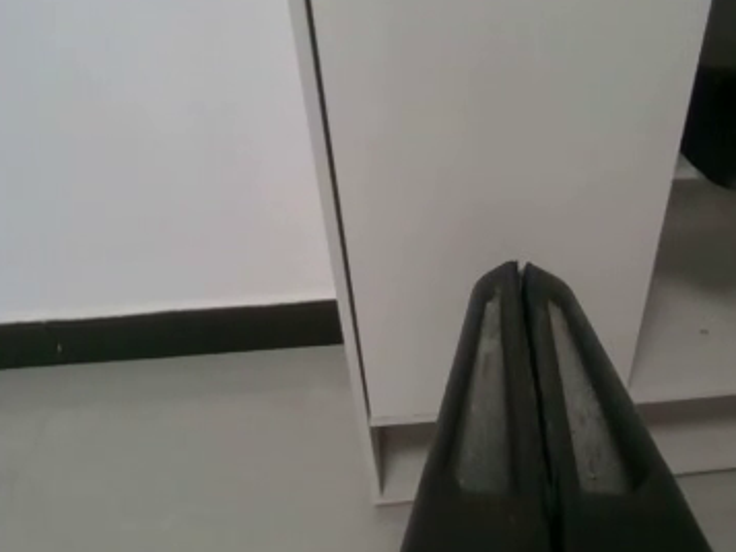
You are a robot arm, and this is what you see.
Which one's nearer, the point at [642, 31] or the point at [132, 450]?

point at [642, 31]

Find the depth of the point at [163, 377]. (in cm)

92.7

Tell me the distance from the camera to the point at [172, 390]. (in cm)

90.6

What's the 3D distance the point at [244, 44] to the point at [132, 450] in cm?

48.8

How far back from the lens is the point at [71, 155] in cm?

79.3

